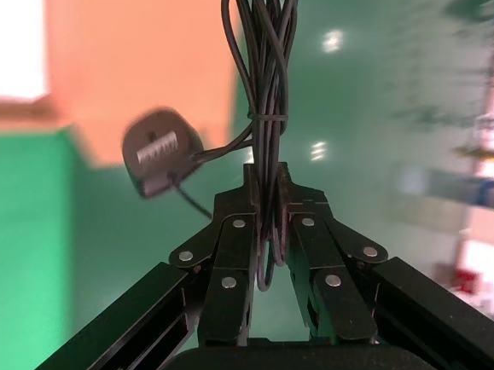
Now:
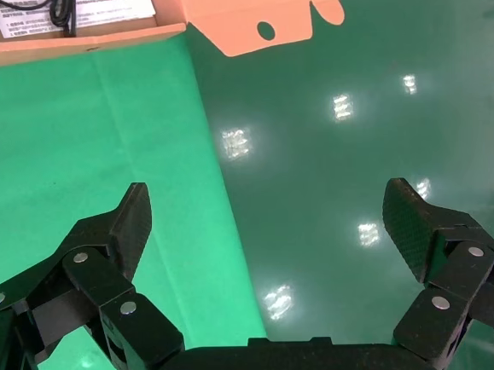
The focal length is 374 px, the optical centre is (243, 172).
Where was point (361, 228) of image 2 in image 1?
hidden
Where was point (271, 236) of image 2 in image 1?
hidden
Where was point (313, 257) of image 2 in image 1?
hidden
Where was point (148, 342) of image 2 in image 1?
on the gripper
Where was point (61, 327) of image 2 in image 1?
on the gripper
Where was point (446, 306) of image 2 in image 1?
on the gripper
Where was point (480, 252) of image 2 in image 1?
on the gripper
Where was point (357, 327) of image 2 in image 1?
out of view
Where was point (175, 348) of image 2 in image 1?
on the gripper
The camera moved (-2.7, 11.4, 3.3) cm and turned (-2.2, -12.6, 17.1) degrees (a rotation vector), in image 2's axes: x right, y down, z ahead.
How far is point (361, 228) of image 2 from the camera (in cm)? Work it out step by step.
In image 1: hidden, so can't triangulate
Estimated depth ~ 62.8 cm
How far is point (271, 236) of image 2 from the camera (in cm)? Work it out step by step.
In image 1: hidden, so can't triangulate
Estimated depth ~ 49.9 cm
